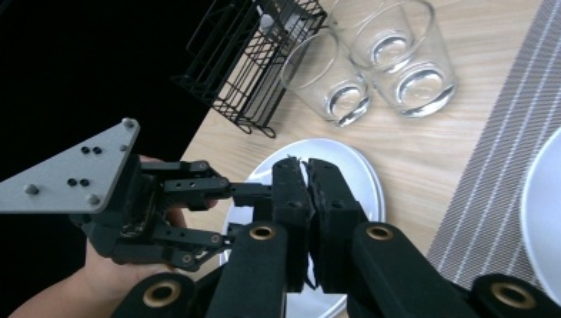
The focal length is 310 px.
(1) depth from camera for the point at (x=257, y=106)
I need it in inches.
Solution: I'd say 19.9 inches.
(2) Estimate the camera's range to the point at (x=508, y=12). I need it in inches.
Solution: Maybe 11.7 inches.
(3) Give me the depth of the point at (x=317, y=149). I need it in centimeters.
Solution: About 35.0 centimeters from the camera.
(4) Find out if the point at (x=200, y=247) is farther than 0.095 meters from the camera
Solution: Yes
